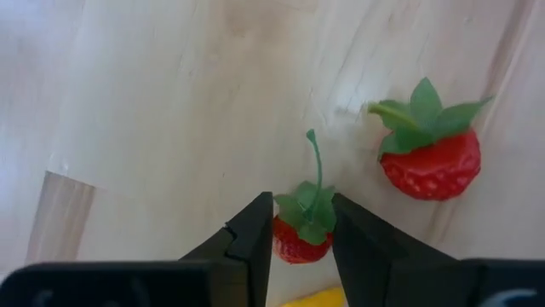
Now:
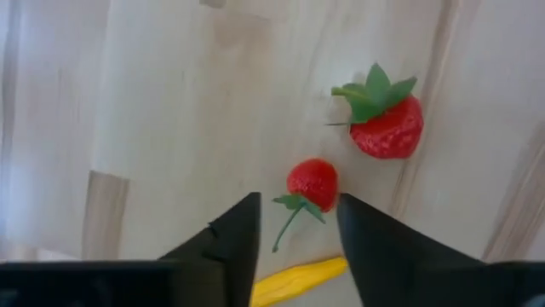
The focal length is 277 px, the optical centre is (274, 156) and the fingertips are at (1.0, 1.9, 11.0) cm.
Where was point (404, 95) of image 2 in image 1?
[461, 125]
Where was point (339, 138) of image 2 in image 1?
[362, 166]
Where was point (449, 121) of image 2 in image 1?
[500, 162]
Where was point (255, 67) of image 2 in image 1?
[268, 64]
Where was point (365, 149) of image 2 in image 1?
[401, 185]
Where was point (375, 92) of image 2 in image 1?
[422, 115]
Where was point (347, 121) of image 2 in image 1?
[375, 146]
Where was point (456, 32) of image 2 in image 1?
[525, 51]
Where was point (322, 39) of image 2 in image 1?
[356, 39]
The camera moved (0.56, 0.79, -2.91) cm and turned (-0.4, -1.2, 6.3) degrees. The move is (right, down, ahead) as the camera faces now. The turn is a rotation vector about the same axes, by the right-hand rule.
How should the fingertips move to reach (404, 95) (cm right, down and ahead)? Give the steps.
Match in image 1: (461, 125)
Lens distortion: small
With the camera's turn undone = (461, 125) rotated by (0.4, 1.2, -6.3) degrees = (465, 102)
Parallax in x = 465 − 404 = 61 px
Pixels from centre = 465 − 274 = 191 px
Depth = (focal length × move right − pixels from centre × move ahead) / parallax = (277 × 0.56 − 191 × (-2.91)) / 61 = (155.12 − (-555.81)) / 61 = 710.93 / 61 = 11.7 cm
Right of the camera = (x − centre x) × depth / focal length = (404 − 274) × 11.7 / 277 = 5.5 cm
Down from the camera = (y − centre y) × depth / focal length = (95 − 156) × 11.7 / 277 = -2.6 cm
From the fingertips = (right, down, depth) − fingertips = (5.5, -2.6, 11.7) − (1.0, 1.9, 11.0) = (4.5, -4.5, 0.7) cm
Between the fingers? no
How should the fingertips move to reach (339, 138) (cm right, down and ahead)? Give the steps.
Match in image 1: (362, 166)
Lens distortion: small
With the camera's turn undone = (362, 166) rotated by (0.4, 1.2, -6.3) degrees = (369, 154)
Parallax in x = 369 − 339 = 30 px
Pixels from centre = 369 − 274 = 95 px
Depth = (focal length × move right − pixels from centre × move ahead) / parallax = (277 × 0.56 − 95 × (-2.91)) / 30 = (155.12 − (-276.45)) / 30 = 431.57 / 30 = 14.4 cm
Right of the camera = (x − centre x) × depth / focal length = (339 − 274) × 14.4 / 277 = 3.4 cm
Down from the camera = (y − centre y) × depth / focal length = (138 − 156) × 14.4 / 277 = -0.9 cm
From the fingertips = (right, down, depth) − fingertips = (3.4, -0.9, 14.4) − (1.0, 1.9, 11.0) = (2.4, -2.8, 3.4) cm
Between the fingers? no
